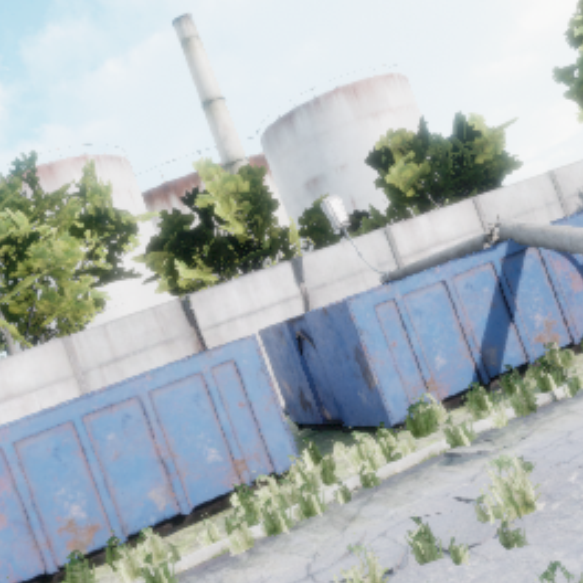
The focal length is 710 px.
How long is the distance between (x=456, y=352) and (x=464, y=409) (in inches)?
37.4

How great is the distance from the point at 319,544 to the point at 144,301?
41.4 m

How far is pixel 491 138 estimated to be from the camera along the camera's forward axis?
2420 centimetres

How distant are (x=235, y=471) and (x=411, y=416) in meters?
2.99

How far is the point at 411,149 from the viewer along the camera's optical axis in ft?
85.2

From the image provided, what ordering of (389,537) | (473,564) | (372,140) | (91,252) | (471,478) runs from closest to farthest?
1. (473,564)
2. (389,537)
3. (471,478)
4. (91,252)
5. (372,140)

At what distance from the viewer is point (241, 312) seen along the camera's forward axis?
1790 cm

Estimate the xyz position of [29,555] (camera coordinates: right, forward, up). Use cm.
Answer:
(-357, 911, -359)

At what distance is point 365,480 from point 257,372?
253 centimetres

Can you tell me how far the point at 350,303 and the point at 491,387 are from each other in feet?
9.71

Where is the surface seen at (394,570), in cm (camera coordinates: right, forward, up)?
(85, 596, -238)

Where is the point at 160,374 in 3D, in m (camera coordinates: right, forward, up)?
(-1.94, 10.10, -1.23)

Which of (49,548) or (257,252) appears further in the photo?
(257,252)

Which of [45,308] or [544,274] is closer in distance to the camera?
[544,274]

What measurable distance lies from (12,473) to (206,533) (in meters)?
2.82

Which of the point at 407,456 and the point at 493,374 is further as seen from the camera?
the point at 493,374

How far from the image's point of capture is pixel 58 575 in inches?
367

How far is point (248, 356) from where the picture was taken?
10621mm

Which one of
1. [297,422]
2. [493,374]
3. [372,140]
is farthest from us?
[372,140]

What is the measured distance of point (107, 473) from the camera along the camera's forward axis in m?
9.65

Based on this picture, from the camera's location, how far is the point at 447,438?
30.7 feet

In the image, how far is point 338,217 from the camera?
17.9 m

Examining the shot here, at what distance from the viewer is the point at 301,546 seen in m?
7.58
